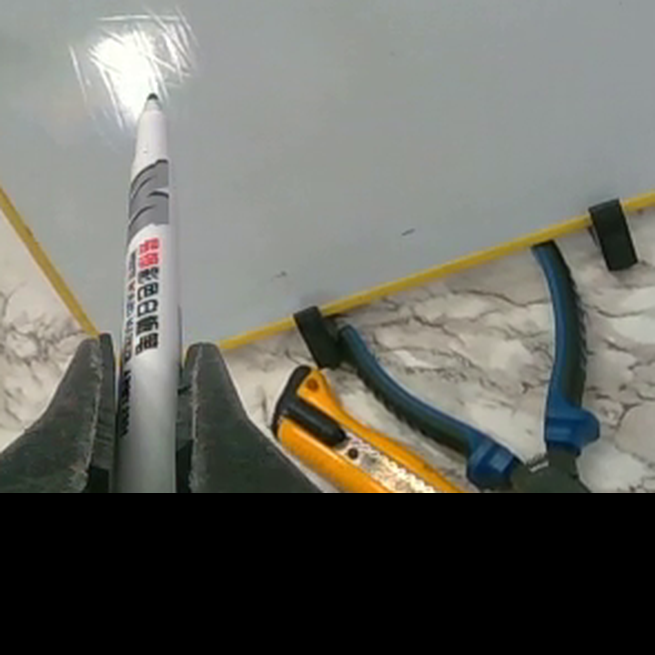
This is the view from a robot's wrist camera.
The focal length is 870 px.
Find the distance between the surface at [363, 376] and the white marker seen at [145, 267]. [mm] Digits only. 272
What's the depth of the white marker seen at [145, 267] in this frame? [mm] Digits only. 156
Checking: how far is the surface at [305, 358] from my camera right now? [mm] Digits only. 450
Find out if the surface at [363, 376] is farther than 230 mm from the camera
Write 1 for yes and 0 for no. 1
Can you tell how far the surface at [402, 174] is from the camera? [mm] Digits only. 403
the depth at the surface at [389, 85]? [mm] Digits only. 384
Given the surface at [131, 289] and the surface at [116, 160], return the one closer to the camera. surface at [131, 289]
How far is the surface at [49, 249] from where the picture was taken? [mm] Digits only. 425
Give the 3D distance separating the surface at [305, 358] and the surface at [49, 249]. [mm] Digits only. 141
